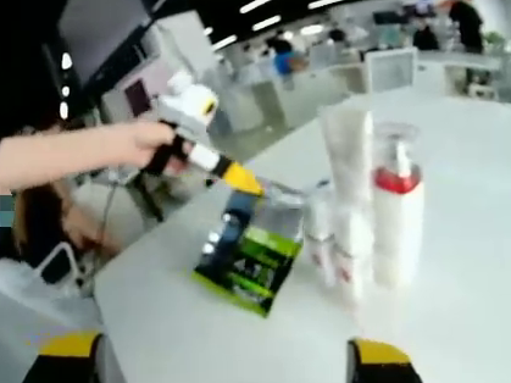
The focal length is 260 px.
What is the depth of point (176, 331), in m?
0.309
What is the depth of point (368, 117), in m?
0.172
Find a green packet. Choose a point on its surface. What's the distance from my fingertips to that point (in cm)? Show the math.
Where the fingertips would meet: at (243, 326), depth ≈ 12.8 cm
Green packet: at (248, 254), depth ≈ 31.5 cm
Ahead = object depth - fingertip depth = 31.5 - 12.8 = 18.7 cm
Right of the fingertips ≈ 2.0 cm
Down from the fingertips ≈ -1.5 cm
Straight-line distance = sqrt(ahead^2 + right^2 + down^2) = sqrt(18.7^2 + 2.0^2 + (-1.5)^2) = 18.9 cm
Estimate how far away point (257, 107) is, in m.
3.491
